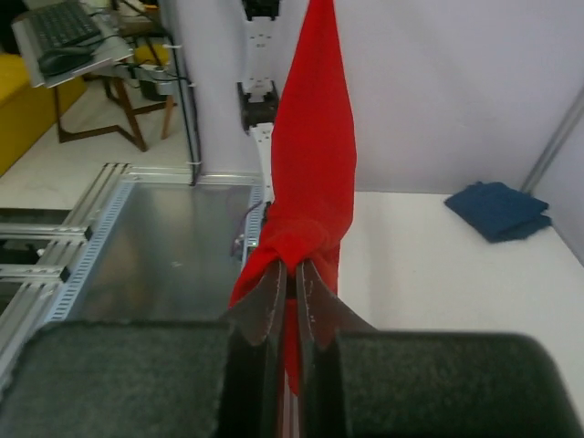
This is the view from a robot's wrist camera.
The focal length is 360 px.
Query: Please tell me the depth of the spot at pixel (434,268) as seen from the camera.
Options: 33.1 inches | 67.8 inches
Result: 33.1 inches
Query: Measure the spot at pixel (173,90) to the spot at pixel (453,142), straight line.
Options: 102.3 inches | 189.3 inches | 55.2 inches | 29.8 inches
Result: 29.8 inches
Query: farther from camera: the spot at pixel (19,236) or the spot at pixel (570,177)?
Options: the spot at pixel (570,177) | the spot at pixel (19,236)
Result: the spot at pixel (570,177)
Query: The spot at pixel (23,148) closer than the spot at pixel (173,90)?
Options: No | Yes
Result: No
Query: Quick one: depth of the spot at pixel (453,142)?
Options: 82.6 inches | 8.9 inches | 39.3 inches | 18.7 inches
Result: 39.3 inches
